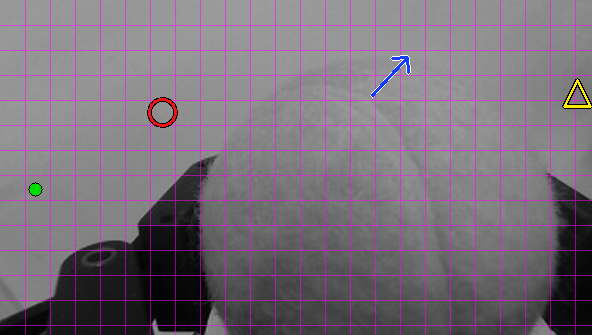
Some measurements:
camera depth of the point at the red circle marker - 23.7 cm
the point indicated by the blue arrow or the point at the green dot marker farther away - the point indicated by the blue arrow
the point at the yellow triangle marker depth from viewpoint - 29.1 cm
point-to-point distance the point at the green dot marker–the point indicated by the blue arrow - 25.4 cm
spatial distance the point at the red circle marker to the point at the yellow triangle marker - 32.0 cm
